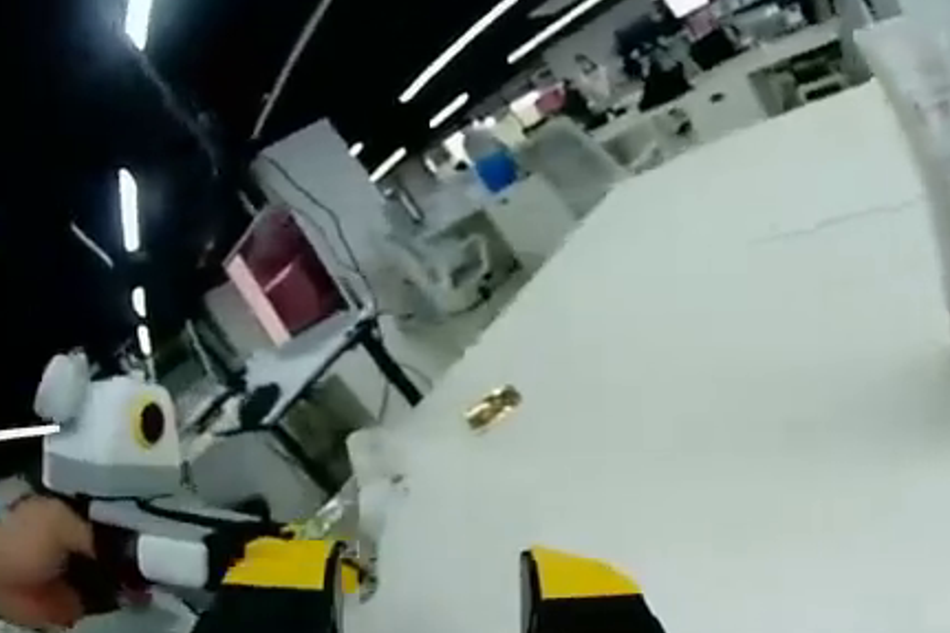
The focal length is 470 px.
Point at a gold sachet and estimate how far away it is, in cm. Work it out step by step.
Location: (488, 411)
Opposite edges: (468, 423), (518, 390)
Span in the image = √((518 - 468)² + (423 - 390)²) = 60 px
True span ≈ 6.4 cm
Distance from the camera = focal length × true span / span in the image = 470 × 6.4 / 60 = 50.1 cm
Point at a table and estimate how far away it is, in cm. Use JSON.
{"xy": [748, 444], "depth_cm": 22.7}
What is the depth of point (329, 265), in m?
0.720
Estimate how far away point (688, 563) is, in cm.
19.3
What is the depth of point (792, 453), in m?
0.197
